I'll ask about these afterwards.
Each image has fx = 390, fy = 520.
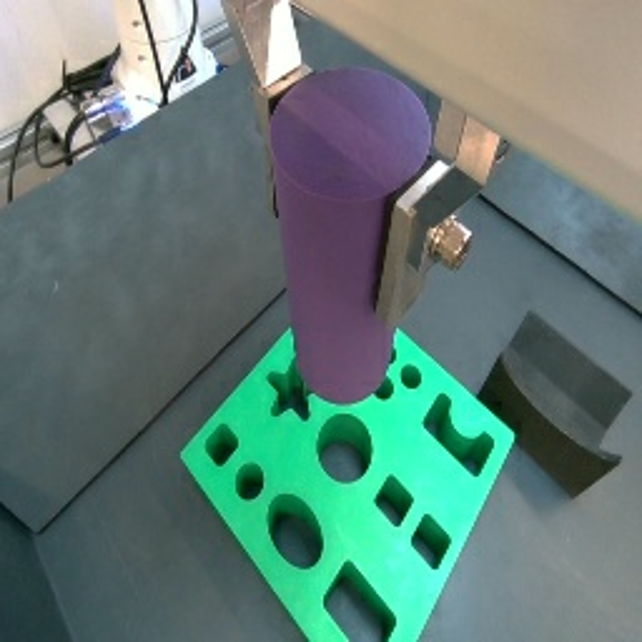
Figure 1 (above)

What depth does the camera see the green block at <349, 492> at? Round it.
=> about 35 cm
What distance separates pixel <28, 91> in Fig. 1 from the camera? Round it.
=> about 68 cm
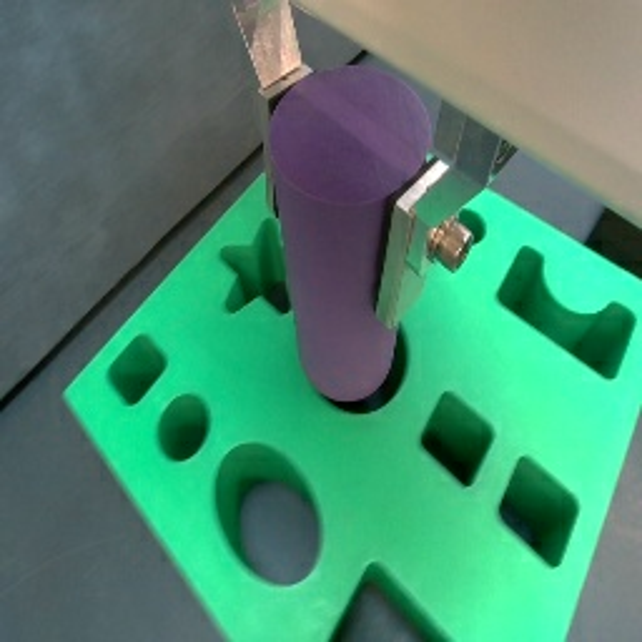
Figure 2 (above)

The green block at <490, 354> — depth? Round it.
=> about 20 cm
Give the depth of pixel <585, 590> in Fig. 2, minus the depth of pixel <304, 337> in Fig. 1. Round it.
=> 3 cm
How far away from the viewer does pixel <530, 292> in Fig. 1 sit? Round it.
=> about 52 cm
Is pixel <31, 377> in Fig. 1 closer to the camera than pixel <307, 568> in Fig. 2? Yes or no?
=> no
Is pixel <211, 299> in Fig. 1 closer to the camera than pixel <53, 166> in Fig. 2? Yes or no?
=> no
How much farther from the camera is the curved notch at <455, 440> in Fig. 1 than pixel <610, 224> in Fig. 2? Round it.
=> 15 cm
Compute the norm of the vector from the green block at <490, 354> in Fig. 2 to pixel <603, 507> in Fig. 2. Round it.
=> about 7 cm
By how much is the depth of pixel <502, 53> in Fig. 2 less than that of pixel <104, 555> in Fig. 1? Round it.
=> 31 cm
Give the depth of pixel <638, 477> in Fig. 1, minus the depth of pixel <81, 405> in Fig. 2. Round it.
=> 21 cm
